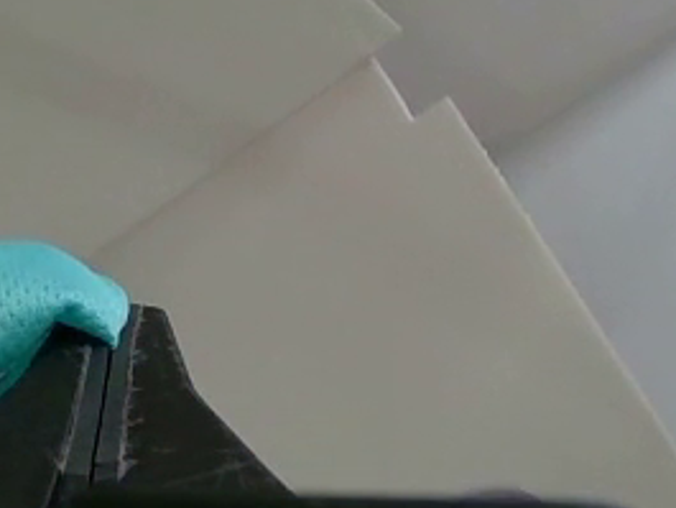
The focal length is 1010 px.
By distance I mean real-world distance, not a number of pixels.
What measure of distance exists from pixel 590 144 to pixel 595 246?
15.5 centimetres

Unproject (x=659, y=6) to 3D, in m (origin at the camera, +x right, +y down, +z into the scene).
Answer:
(0.421, -0.331, 1.415)

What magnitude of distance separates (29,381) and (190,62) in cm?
74.7

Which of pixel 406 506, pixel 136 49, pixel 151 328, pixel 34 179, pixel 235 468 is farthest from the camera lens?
pixel 34 179

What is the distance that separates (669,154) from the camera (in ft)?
5.070

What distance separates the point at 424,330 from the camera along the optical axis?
93.6 cm

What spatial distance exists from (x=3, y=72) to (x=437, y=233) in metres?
0.421

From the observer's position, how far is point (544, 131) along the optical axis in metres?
1.612

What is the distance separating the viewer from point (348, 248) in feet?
3.173

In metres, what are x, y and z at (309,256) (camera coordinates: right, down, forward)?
(-0.029, 0.002, 0.980)

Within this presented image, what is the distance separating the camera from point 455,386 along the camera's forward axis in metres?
0.921

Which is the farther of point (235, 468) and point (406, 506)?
point (235, 468)

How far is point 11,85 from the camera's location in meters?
0.726

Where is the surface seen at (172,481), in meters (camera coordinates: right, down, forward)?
(-0.014, 0.018, 0.081)

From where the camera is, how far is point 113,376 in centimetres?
10.9

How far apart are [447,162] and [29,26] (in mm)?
415

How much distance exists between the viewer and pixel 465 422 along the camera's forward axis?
91.5cm

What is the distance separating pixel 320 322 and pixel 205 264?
0.138 metres

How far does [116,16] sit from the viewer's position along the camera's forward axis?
72.3 cm

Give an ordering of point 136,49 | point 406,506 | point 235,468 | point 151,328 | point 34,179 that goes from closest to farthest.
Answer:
point 406,506
point 235,468
point 151,328
point 136,49
point 34,179

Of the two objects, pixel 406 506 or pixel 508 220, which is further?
pixel 508 220

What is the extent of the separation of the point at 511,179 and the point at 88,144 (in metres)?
0.909
